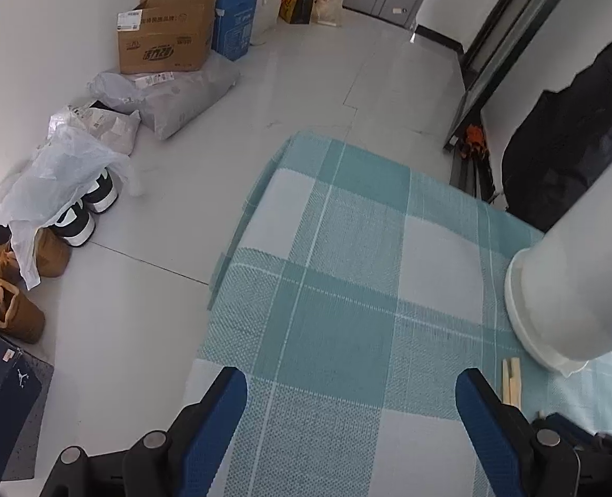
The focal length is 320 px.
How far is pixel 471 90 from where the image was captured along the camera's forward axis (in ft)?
3.95

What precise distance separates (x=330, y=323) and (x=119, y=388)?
1.706 ft

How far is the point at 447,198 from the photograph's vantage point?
263 millimetres

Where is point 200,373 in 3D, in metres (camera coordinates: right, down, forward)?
(-0.055, 0.061, 0.151)

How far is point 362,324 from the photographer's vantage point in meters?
0.18

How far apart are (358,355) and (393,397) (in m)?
0.03

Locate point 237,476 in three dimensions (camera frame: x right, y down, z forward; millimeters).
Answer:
(-37, 107, 125)

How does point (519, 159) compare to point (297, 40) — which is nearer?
point (519, 159)

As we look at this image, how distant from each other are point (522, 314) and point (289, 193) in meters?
0.19

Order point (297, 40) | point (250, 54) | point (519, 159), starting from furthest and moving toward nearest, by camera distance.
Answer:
1. point (297, 40)
2. point (250, 54)
3. point (519, 159)

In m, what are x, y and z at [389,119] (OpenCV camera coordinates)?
(0.281, -0.464, 1.062)

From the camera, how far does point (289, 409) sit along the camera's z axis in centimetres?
14.9

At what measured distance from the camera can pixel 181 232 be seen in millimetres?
676

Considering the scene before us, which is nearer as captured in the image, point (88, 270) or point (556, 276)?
point (556, 276)

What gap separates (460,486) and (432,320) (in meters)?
0.11

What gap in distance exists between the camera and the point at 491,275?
22.7 centimetres

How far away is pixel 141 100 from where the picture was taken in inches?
29.46

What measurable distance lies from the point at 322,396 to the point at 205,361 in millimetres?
64

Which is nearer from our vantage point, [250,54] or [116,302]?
[116,302]

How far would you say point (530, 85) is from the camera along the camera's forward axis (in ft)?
2.62

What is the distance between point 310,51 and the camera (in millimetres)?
1265

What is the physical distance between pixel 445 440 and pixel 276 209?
0.593ft

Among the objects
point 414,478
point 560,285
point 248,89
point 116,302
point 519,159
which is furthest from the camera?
point 248,89
